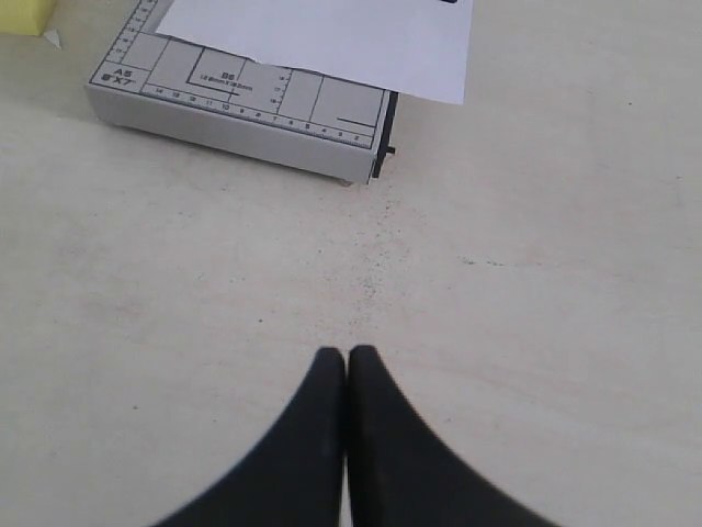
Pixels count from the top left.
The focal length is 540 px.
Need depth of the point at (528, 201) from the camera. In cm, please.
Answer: 36.4 centimetres.
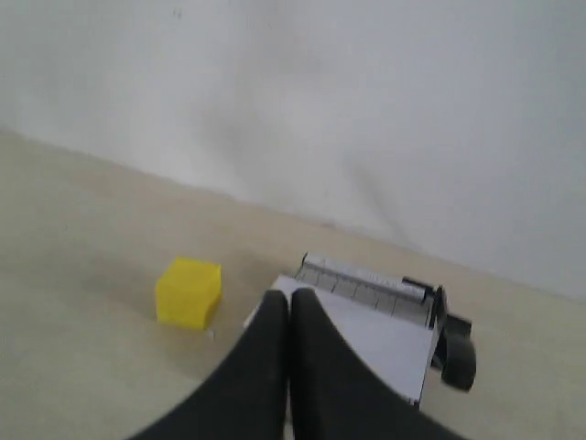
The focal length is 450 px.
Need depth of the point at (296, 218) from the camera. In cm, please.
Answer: 80.0 centimetres.
